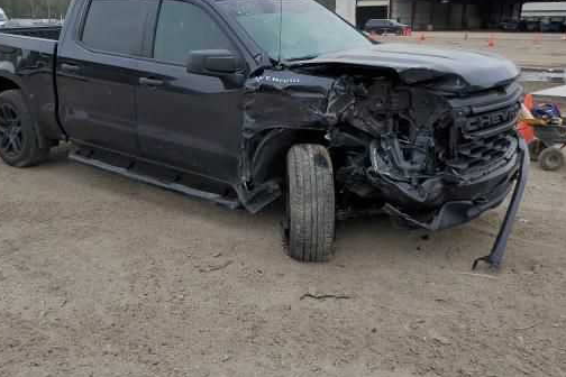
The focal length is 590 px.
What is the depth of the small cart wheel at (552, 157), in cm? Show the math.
Edges: (537, 158), (564, 158)
True span ≈ 27.8 cm
Span in the image = 564 - 537 = 27 px
Distance = focal length × true span / span in the image = 590 × 27.8 / 27 = 607.5 cm
